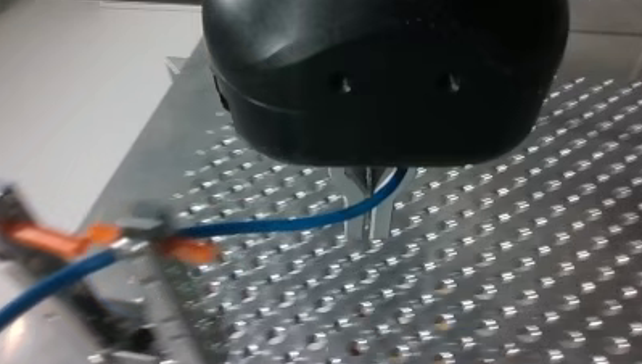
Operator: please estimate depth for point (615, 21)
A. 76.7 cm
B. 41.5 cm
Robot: B. 41.5 cm
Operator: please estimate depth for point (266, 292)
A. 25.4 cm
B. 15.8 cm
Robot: A. 25.4 cm
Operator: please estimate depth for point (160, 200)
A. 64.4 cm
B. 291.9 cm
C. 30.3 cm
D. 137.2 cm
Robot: C. 30.3 cm
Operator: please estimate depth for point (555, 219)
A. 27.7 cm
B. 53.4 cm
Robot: A. 27.7 cm
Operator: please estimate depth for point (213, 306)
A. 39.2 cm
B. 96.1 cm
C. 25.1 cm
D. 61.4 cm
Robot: C. 25.1 cm
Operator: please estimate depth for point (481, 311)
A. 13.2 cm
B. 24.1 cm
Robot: B. 24.1 cm
